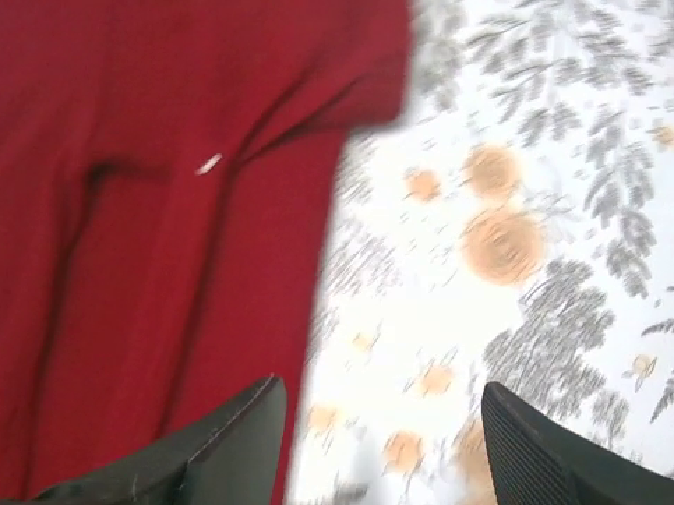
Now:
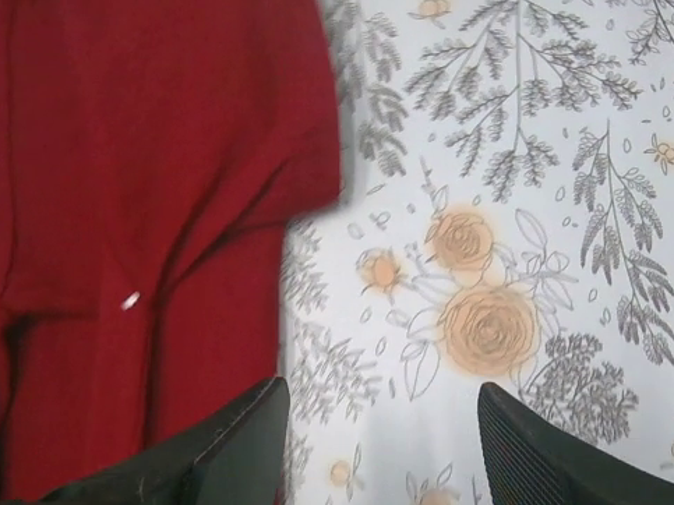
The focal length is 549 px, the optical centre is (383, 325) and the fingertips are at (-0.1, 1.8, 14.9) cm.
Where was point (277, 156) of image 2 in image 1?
[354, 72]
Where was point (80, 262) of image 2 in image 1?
[163, 130]
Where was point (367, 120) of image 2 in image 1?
[427, 64]
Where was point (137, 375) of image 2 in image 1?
[201, 231]
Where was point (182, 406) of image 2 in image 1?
[236, 263]
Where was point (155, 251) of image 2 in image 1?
[235, 131]
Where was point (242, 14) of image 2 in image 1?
out of view
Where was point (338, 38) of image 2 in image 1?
out of view
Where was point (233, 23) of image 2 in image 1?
out of view
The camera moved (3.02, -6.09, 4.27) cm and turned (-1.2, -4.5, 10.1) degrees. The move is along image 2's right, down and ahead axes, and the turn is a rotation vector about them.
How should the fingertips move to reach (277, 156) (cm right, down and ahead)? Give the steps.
Match in image 1: (354, 72)
Lens distortion: small
With the camera's turn undone = (354, 72) rotated by (1.2, 4.5, -10.1) degrees = (352, 64)
Parallax in y = 64 - 156 = -92 px
Pixels from centre = 64 - 325 = -261 px
Depth = (focal length × move down - pixels from centre × move ahead) / parallax = (549 × (-6.09) - (-261) × 4.27) / (-92) = (-3343.41 - (-1114.47)) / (-92) = -2228.94 / (-92) = 24.2 cm
Right of the camera = (x - centre x) × depth / focal length = (277 - 383) × 24.2 / 549 = -4.7 cm
Down from the camera = (y - centre y) × depth / focal length = (156 - 325) × 24.2 / 549 = -7.4 cm
Offset = (right, down, depth) - fingertips = (-4.7, -7.4, 24.2) - (-0.1, 1.8, 14.9) = (-4.6, -9.2, 9.3) cm
Between the fingers? no
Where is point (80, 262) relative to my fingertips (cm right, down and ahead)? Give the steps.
Match in image 1: (163, 130)
Lens distortion: small
With the camera's turn undone = (163, 130) rotated by (1.2, 4.5, -10.1) degrees = (179, 160)
Parallax in y = 160 - 262 = -102 px
Pixels from centre = 160 - 325 = -165 px
Depth = (focal length × move down - pixels from centre × move ahead) / parallax = (549 × (-6.09) - (-165) × 4.27) / (-102) = (-3343.41 - (-704.55)) / (-102) = -2638.86 / (-102) = 25.9 cm
Right of the camera ≈ -14.5 cm
Down from the camera ≈ -3.0 cm
Offset = (right, down, depth) - fingertips = (-14.5, -3.0, 25.9) - (-0.1, 1.8, 14.9) = (-14.4, -4.8, 11.0) cm
Between the fingers? no
